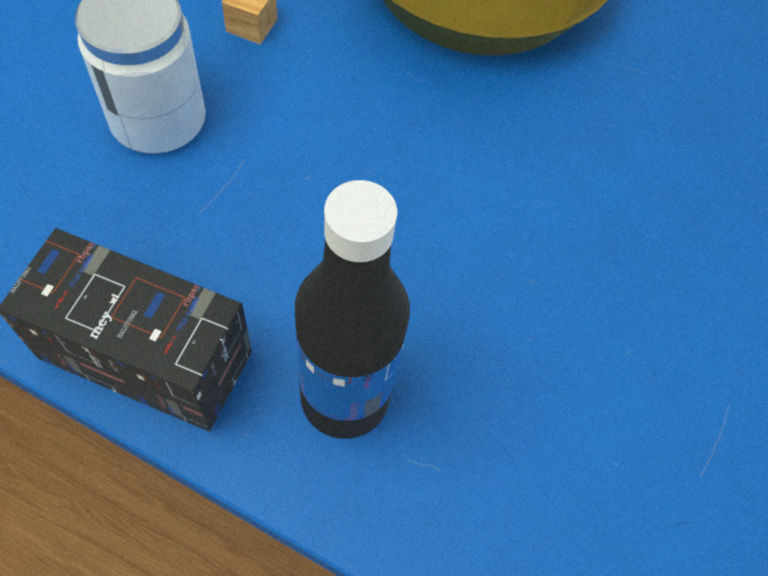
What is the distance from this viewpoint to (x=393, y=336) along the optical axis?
396mm

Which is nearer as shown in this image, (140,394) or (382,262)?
(382,262)

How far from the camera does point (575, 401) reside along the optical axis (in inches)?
21.33

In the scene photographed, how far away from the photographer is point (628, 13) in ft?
2.35

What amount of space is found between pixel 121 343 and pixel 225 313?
0.06 m

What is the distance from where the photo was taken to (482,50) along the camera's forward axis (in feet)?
2.19

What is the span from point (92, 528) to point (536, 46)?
3.262ft

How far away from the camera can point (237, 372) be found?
1.721 feet

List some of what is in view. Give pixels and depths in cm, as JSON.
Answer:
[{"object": "bottle", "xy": [351, 315], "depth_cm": 37.3}, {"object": "cube", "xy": [250, 18], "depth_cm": 64.5}]

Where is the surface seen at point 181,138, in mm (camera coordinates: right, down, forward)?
(-154, -113, 600)

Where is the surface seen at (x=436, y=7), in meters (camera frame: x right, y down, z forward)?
(0.046, -0.248, 0.696)

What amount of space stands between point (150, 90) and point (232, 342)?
0.19 m

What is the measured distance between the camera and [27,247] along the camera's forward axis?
1.854 feet

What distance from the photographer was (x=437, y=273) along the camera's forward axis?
580mm

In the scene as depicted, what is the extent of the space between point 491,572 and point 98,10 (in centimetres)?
44.3

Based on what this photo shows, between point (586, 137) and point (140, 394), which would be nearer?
point (140, 394)

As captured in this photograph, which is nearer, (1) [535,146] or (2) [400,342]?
(2) [400,342]

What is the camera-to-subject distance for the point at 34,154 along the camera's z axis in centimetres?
60.1
